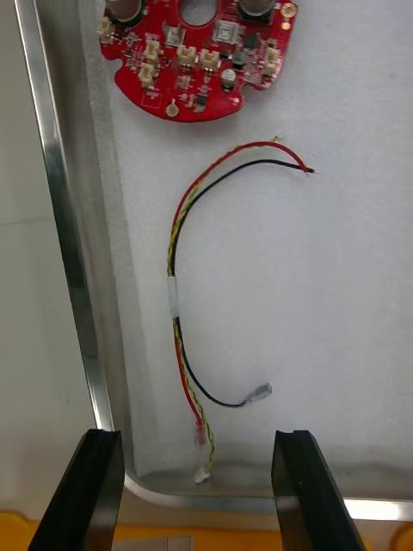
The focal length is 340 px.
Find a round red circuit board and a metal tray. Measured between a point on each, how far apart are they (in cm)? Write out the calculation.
Round red circuit board: pixel (194, 61), depth: about 15.9 cm
Metal tray: pixel (68, 258), depth: about 17.8 cm
Gap across the image: about 11.4 cm
Depth gap = 17.8 - 15.9 = 1.9 cm
Distance = sqrt(gap across the image^2 + depth gap^2) = sqrt(11.4^2 + 1.9^2) = 11.6 cm
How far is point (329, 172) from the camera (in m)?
0.172
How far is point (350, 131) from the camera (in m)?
0.167
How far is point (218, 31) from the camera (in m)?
0.158
